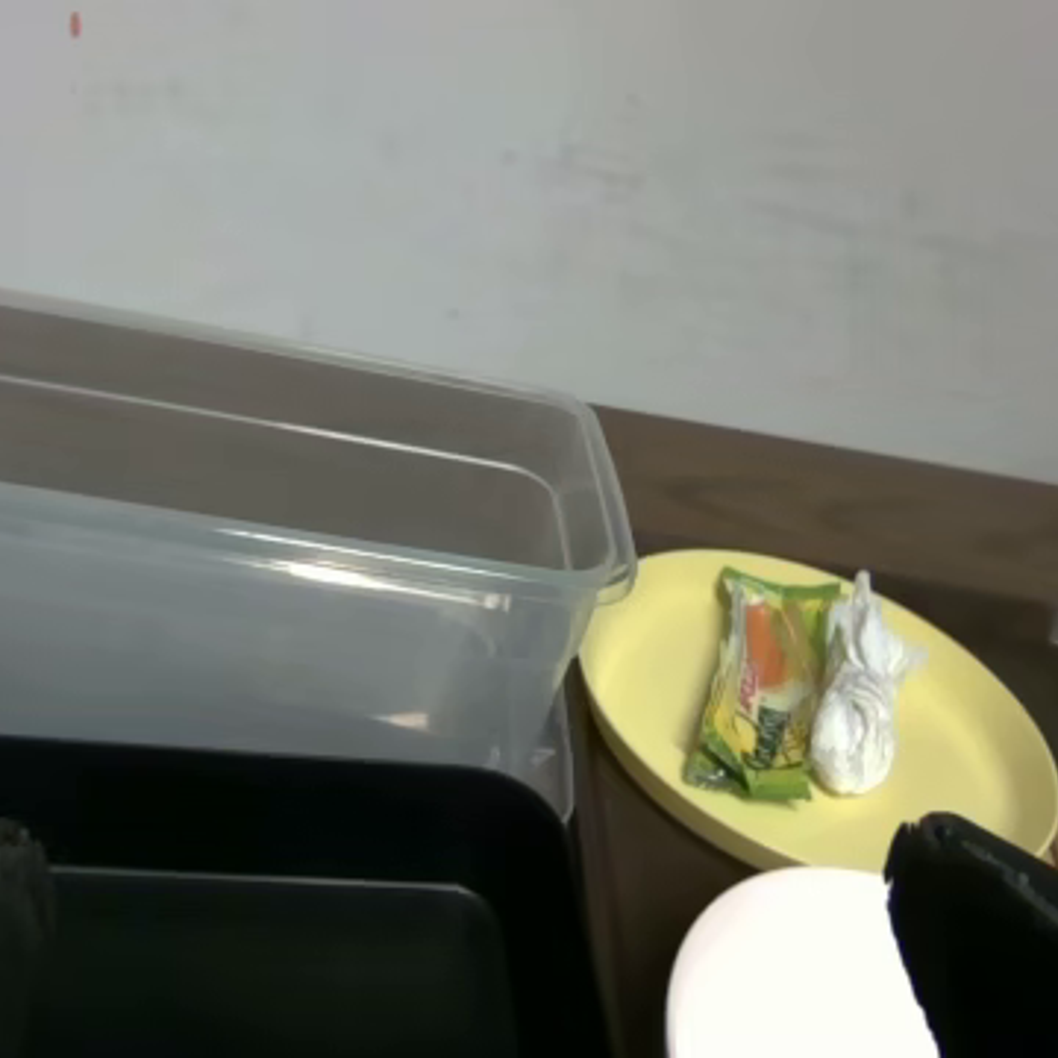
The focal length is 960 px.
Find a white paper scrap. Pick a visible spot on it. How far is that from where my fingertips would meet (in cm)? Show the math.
Where the fingertips would meet: pixel (455, 869), depth: about 9.5 cm
White paper scrap: pixel (862, 715), depth: about 35.2 cm
Ahead = object depth - fingertip depth = 35.2 - 9.5 = 25.7 cm
Right of the fingertips: about 14.8 cm
Down from the fingertips: about 3.4 cm
Straight-line distance = sqrt(ahead^2 + right^2 + down^2) = sqrt(25.7^2 + 14.8^2 + 3.4^2) = 29.9 cm
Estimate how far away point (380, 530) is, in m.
0.395
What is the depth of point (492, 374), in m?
0.616
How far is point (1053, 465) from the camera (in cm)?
65.7
